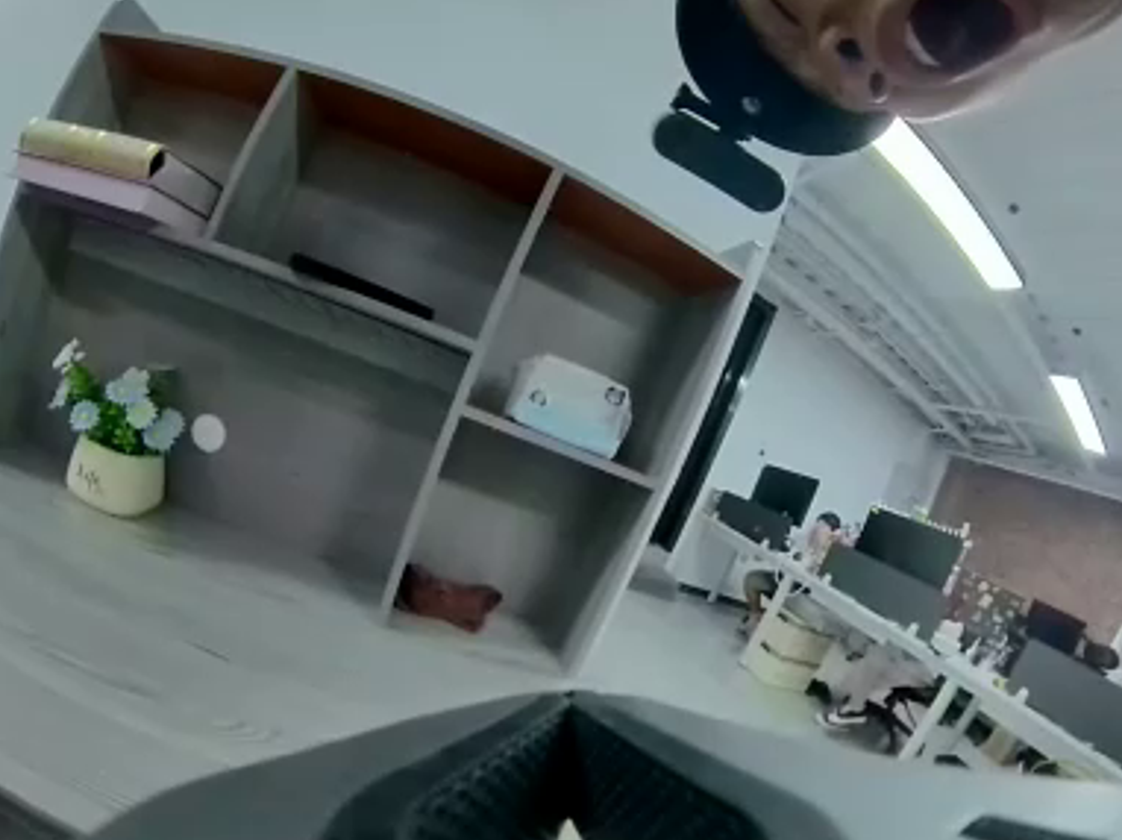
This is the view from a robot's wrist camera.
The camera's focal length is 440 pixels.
Along its longest axis, how long is the white box? No need to be exact. Don't use digits.
=> fourteen centimetres
Checking: how far is the white box from my camera right now? No need to be exact. Don't use digits.
=> fifty centimetres
